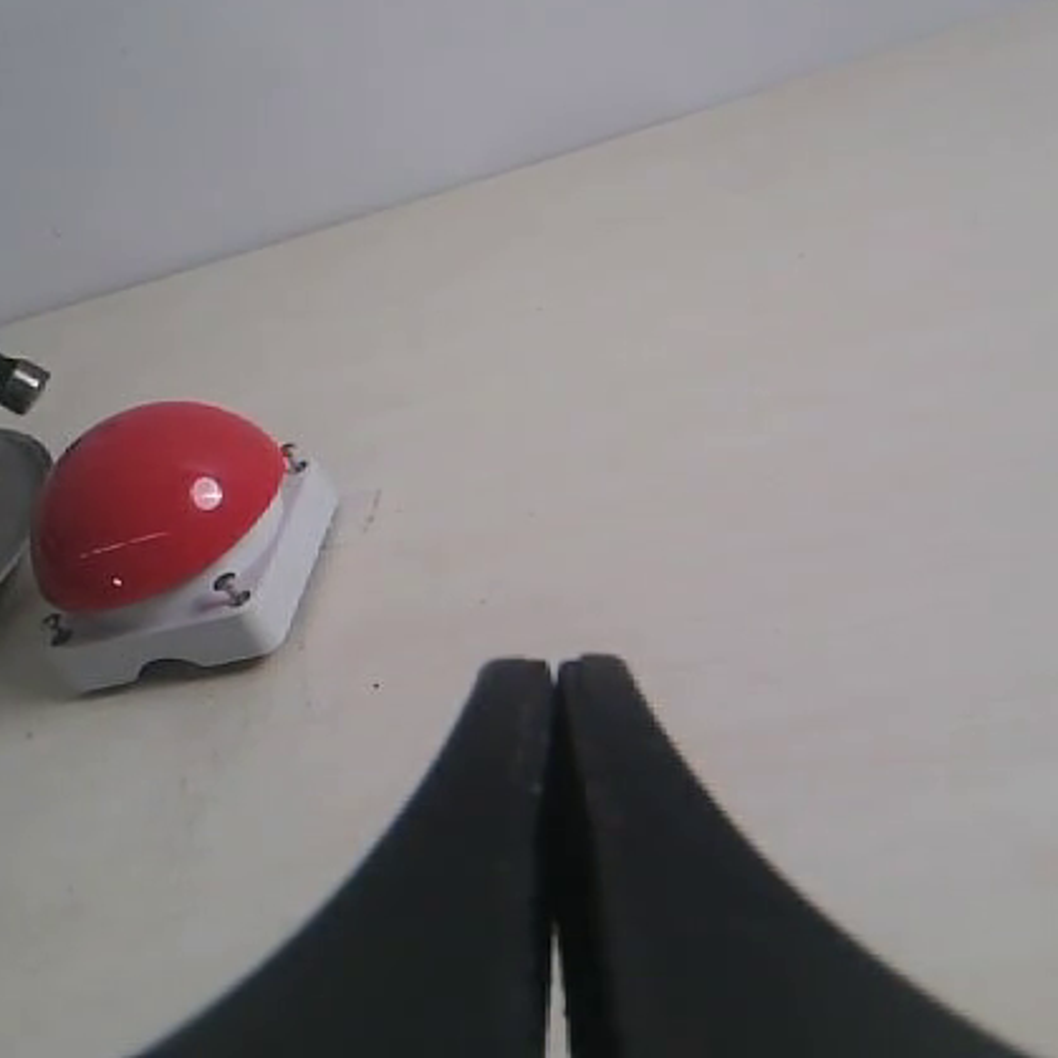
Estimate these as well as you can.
If the photo were rotated 360 degrees, which side would the red button near (167, 483) end up on, right or left?
left
If a crop mistakenly cut the red button near (167, 483) out of the photo, which half was kept, left or right?
right
